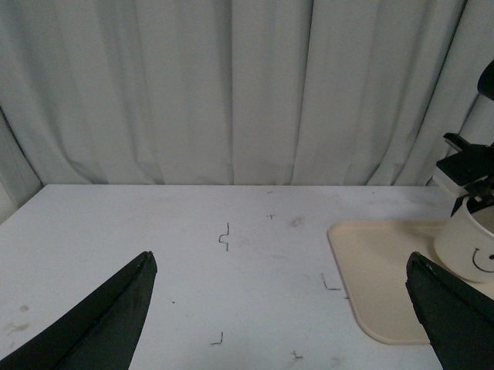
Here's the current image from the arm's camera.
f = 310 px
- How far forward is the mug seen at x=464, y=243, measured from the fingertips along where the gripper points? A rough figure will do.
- 9 inches
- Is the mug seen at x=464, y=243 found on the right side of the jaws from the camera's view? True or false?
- True
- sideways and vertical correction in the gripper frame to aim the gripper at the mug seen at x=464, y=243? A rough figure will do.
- Right 11 inches, then down 7 inches
